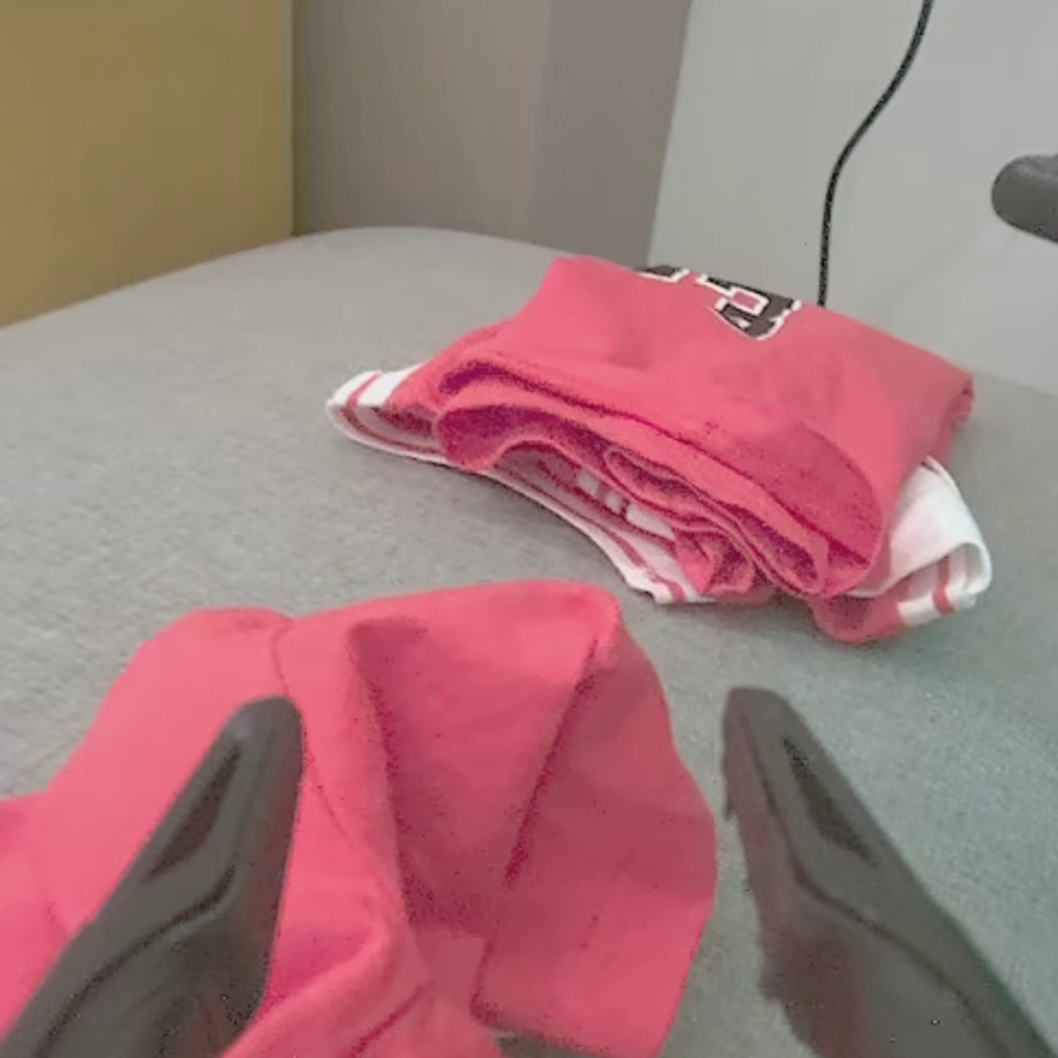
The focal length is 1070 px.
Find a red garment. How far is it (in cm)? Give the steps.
Pixel: (713, 419)
Edge pixels: (417, 366), (968, 515)
Span in the image = √((968 − 417)² + (515 − 366)²) = 571 px
Physical span ≈ 16.3 cm
Distance from the camera = focal length × physical span / span in the image = 1070 × 16.3 / 571 = 30.5 cm
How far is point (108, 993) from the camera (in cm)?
7.3
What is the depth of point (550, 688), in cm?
15.2
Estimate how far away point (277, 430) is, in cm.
35.6
